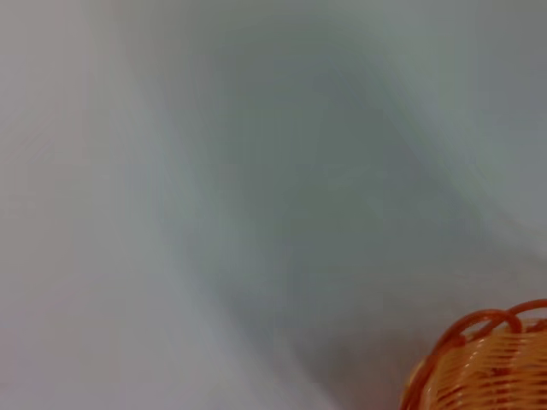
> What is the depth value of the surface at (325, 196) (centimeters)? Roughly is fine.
Around 25 cm.
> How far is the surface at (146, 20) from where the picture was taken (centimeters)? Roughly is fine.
Close to 26 cm.
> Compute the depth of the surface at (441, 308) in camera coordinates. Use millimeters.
Roughly 247 mm from the viewpoint.
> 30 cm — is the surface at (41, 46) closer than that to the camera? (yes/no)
Yes.
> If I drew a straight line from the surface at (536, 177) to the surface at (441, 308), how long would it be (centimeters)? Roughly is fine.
Estimated: 10 cm.
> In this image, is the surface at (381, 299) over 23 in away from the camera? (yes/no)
No.
